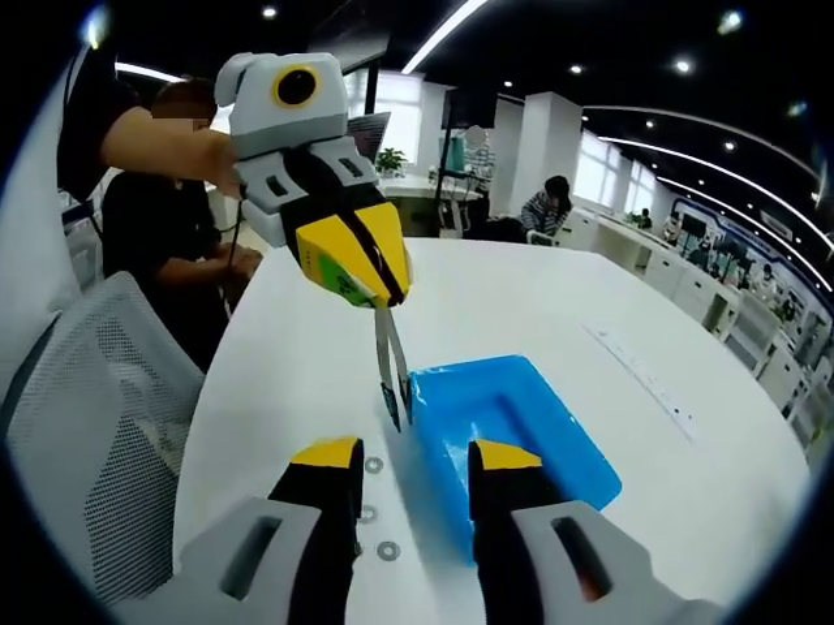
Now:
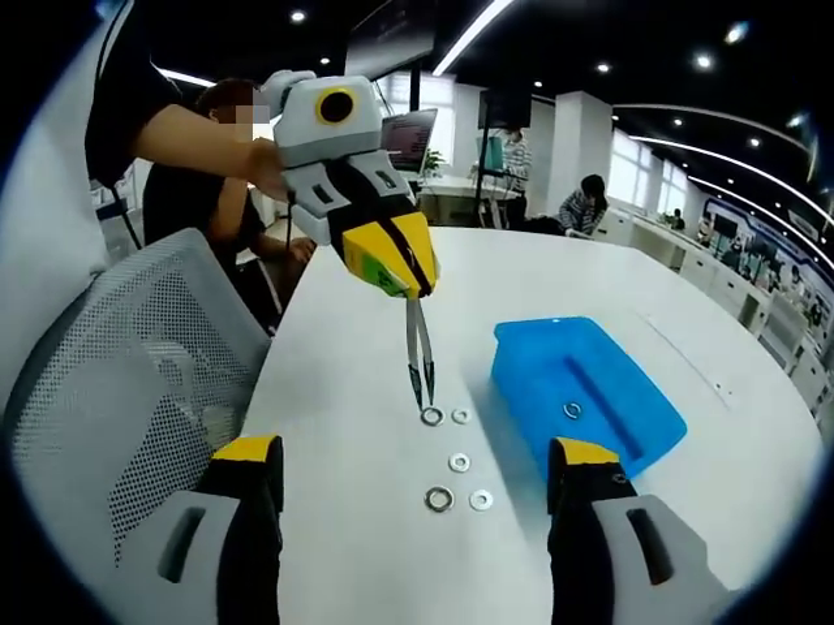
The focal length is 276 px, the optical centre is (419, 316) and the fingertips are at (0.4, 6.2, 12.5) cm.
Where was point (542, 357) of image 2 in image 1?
[471, 397]
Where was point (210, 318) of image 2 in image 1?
[146, 358]
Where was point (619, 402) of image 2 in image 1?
[552, 450]
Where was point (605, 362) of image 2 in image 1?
[537, 405]
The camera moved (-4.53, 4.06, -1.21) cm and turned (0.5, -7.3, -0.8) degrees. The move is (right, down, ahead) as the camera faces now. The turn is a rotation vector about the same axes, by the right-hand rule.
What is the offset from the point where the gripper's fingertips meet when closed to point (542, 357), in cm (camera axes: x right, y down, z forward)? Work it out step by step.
Same point in image 1: (471, 397)
Lens distortion: small
Without the rotation = (471, 397) rotated by (-0.5, 7.3, 0.8) degrees = (507, 403)
Parallax in y = 403 - 357 = 46 px
Pixels from centre = 403 - 316 = 87 px
Depth = (focal length * move down - pixels from centre * move ahead) / parallax = (276 * 4.06 - 87 * (-1.21)) / 46 = (1120.56 - (-105.27)) / 46 = 1225.83 / 46 = 26.6 cm
Right of the camera ≈ 12.8 cm
Down from the camera ≈ 4.2 cm
Offset = (right, down, depth) - fingertips = (12.8, 4.2, 26.6) - (0.4, 6.2, 12.5) = (12.4, -2.0, 14.1) cm
If I closed now, would that point be between the fingertips? no
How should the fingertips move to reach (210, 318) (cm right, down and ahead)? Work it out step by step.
Same point in image 1: (146, 358)
Lens distortion: too large to triangulate
Estimated depth ≈ 22.3 cm
Right of the camera ≈ -21.4 cm
Down from the camera ≈ 0.1 cm
Offset = (right, down, depth) - fingertips = (-21.4, 0.1, 22.3) - (0.4, 6.2, 12.5) = (-21.8, -6.1, 9.8) cm
If I closed now, would that point be between the fingertips? no
